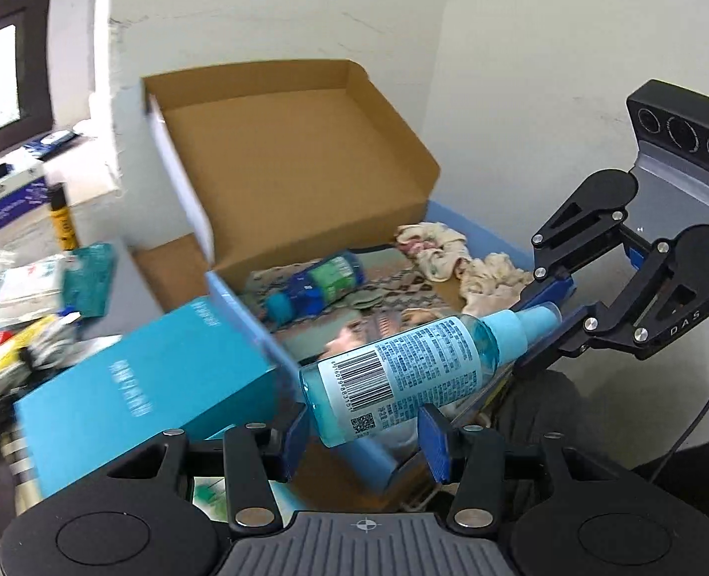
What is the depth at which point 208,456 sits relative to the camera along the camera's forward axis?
0.289 ft

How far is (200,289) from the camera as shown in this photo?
396 millimetres

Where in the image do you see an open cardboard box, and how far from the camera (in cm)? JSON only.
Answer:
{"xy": [290, 173], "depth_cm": 43.1}

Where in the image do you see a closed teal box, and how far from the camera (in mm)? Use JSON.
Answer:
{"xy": [136, 372], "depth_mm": 198}

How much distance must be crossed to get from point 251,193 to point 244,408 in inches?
10.22

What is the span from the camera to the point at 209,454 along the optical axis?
89 mm

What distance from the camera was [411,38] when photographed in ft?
1.862

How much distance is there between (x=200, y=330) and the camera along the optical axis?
23.3 cm

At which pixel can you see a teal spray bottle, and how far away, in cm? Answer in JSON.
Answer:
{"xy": [400, 372], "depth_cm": 14.5}

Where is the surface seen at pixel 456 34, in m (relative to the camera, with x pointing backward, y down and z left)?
(-0.572, -0.493, -0.188)

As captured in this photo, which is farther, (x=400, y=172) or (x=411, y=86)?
(x=411, y=86)

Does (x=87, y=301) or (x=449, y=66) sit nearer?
(x=87, y=301)

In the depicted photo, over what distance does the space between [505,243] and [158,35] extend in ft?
1.697

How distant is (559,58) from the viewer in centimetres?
45.7

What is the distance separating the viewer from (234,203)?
380 millimetres

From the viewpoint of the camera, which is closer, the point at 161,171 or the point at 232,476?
the point at 232,476

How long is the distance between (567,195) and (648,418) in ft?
1.525

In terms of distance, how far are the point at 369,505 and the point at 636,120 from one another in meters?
0.312

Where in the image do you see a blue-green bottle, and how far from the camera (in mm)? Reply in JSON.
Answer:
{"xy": [315, 285], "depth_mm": 350}

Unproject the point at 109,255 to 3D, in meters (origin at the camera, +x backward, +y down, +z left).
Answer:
(-0.360, -0.043, 0.282)

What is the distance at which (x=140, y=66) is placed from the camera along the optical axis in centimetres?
33.8
